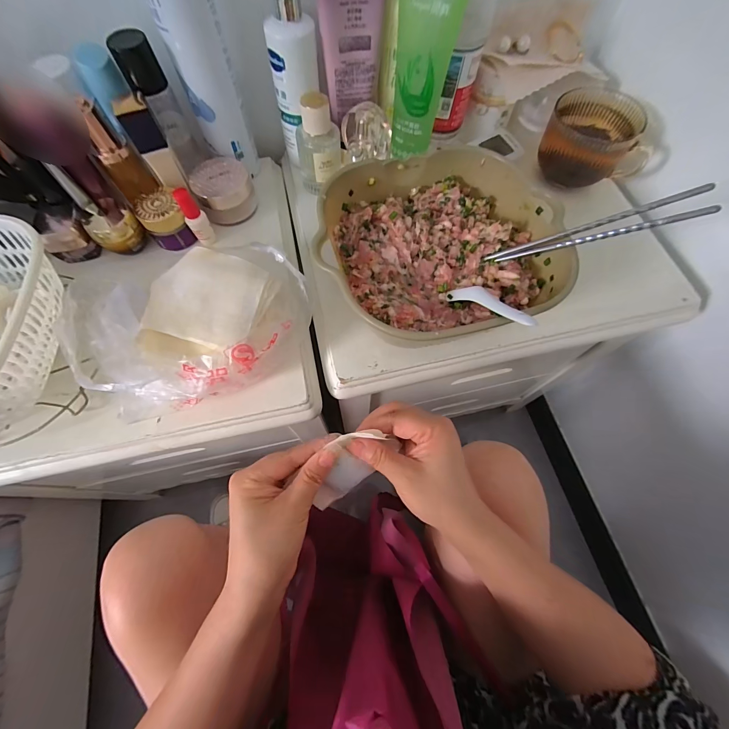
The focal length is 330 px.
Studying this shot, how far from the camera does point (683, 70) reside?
40.6cm

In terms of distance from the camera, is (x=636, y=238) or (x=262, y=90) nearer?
(x=636, y=238)

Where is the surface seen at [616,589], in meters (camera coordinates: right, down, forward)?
(0.507, 0.453, 0.670)

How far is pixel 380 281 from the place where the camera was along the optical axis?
1.100ft

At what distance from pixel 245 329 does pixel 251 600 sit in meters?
0.211

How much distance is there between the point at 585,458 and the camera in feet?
2.275

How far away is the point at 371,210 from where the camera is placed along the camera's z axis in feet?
1.180

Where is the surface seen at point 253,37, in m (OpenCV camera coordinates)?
(-0.134, -0.396, 0.403)

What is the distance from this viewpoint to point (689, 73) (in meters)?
0.401

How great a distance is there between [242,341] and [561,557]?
871 mm

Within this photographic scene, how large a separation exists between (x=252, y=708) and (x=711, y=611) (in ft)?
2.178

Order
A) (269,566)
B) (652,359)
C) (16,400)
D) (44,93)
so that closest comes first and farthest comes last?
1. (269,566)
2. (16,400)
3. (44,93)
4. (652,359)

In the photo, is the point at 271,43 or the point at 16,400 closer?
the point at 16,400

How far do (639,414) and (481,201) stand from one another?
1.511ft

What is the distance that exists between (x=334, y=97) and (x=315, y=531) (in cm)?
74.0

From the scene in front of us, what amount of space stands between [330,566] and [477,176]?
0.714 metres

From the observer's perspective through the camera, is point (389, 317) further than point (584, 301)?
No

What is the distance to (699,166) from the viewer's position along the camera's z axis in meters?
0.407

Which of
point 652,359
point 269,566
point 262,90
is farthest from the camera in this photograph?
point 652,359

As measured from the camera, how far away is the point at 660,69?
1.399ft

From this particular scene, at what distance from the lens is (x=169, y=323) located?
0.981ft

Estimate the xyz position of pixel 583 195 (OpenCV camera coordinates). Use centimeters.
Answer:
(30.9, -23.8, 46.9)

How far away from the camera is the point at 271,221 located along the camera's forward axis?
16.76 inches
